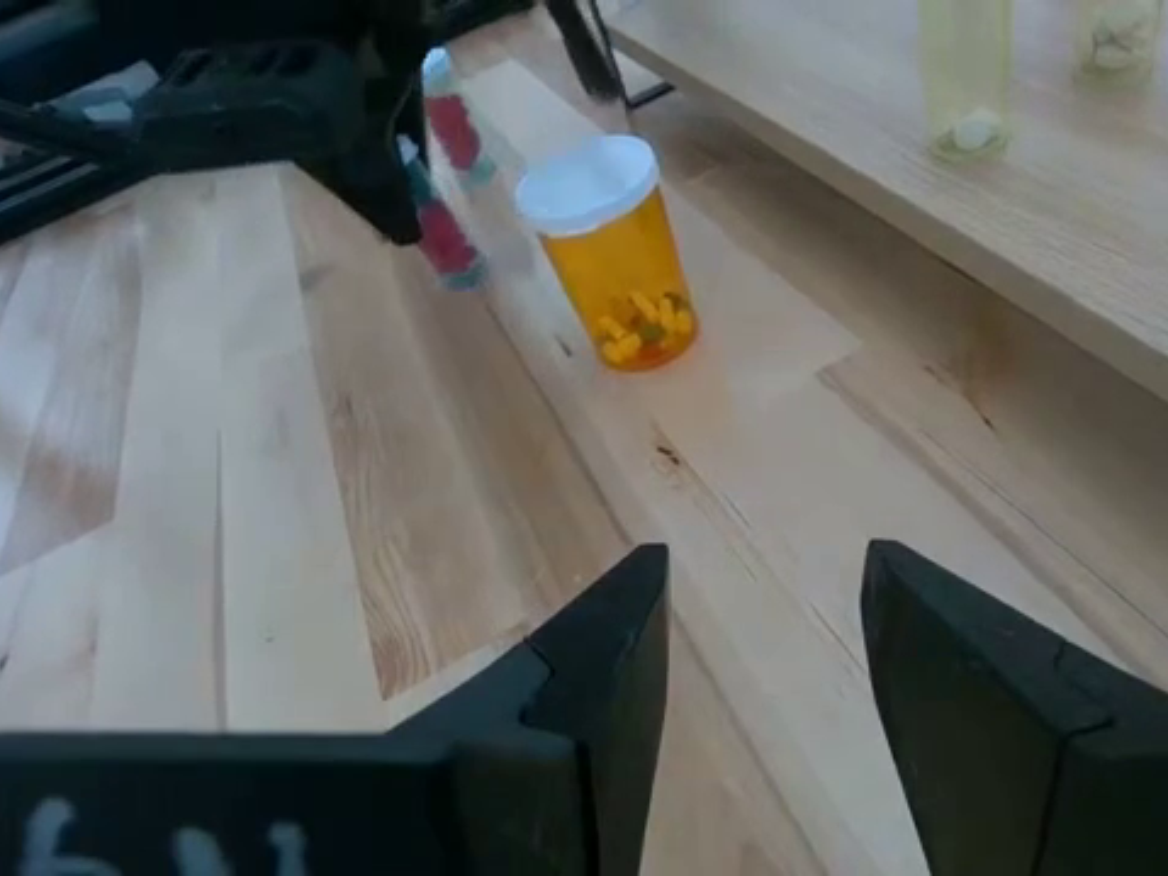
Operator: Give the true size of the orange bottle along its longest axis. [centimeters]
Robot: 7.8
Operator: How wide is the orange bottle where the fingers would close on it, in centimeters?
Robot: 4.0
